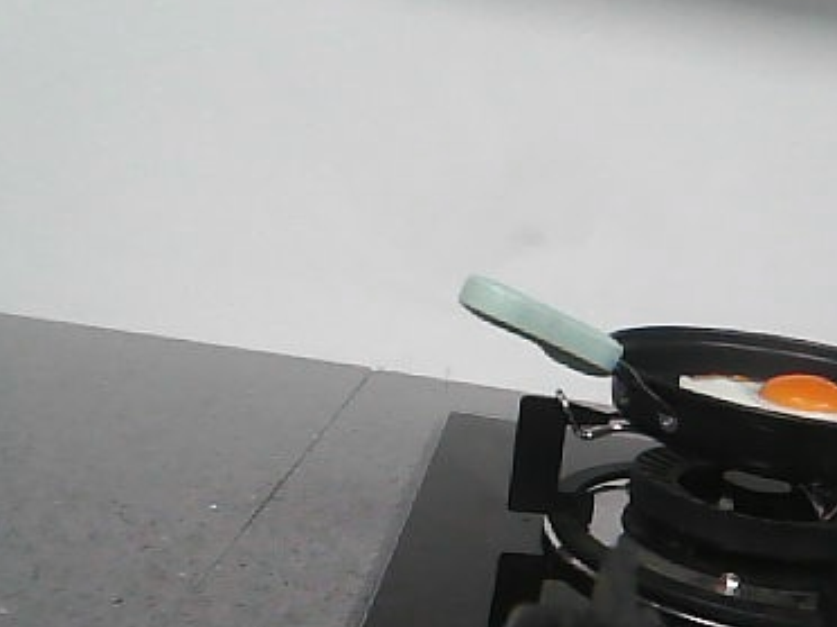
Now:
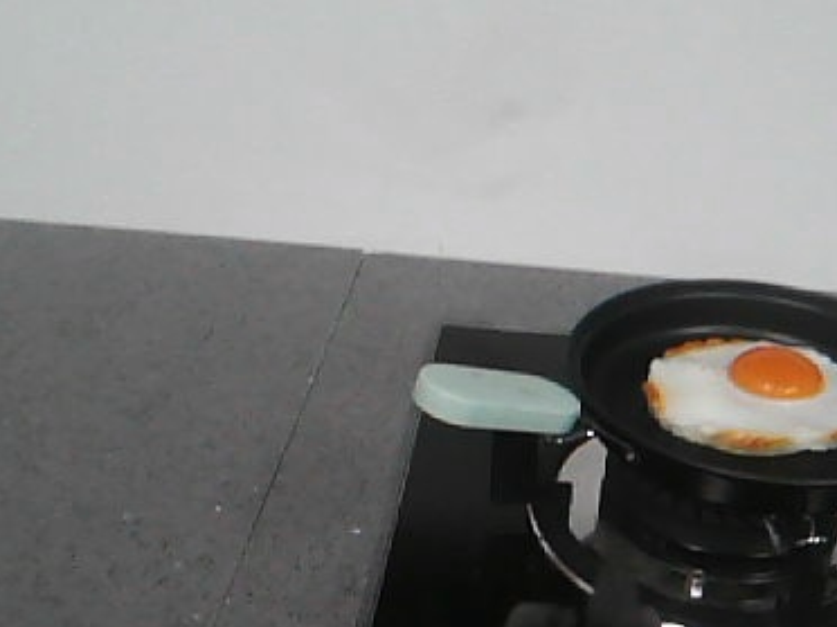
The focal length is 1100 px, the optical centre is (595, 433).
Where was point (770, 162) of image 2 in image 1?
[774, 303]
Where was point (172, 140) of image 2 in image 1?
[198, 246]
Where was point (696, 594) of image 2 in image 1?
[730, 591]
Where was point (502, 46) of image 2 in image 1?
[528, 175]
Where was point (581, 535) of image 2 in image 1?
[602, 541]
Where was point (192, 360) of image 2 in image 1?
[194, 413]
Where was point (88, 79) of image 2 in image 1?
[129, 182]
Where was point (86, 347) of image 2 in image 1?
[85, 394]
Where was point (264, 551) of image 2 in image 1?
[260, 537]
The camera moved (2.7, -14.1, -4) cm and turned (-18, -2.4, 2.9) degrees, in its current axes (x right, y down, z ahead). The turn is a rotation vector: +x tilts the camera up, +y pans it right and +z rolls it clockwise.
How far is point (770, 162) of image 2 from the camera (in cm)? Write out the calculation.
Same point in image 1: (774, 303)
Lens distortion: small
With the camera's turn undone = (774, 303) rotated by (18, 2.4, -2.9) degrees = (825, -88)
Disparity in y = -88 - 162 = -250 px
Pixels from centre = -88 - 433 = -521 px
Depth = (focal length · move down - pixels from centre · move ahead) / disparity = (1100 · (-14.1) - (-521) · (-4)) / (-250) = (-15510 - 2084) / (-250) = -17594 / (-250) = 70.4 cm
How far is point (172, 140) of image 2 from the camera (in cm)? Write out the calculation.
Same point in image 1: (198, 246)
Lens distortion: small
With the camera's turn undone = (198, 246) rotated by (18, 2.4, -2.9) degrees = (191, -114)
Disparity in y = -114 - 140 = -254 px
Pixels from centre = -114 - 433 = -547 px
Depth = (focal length · move down - pixels from centre · move ahead) / disparity = (1100 · (-14.1) - (-547) · (-4)) / (-254) = (-15510 - 2188) / (-254) = -17698 / (-254) = 69.7 cm
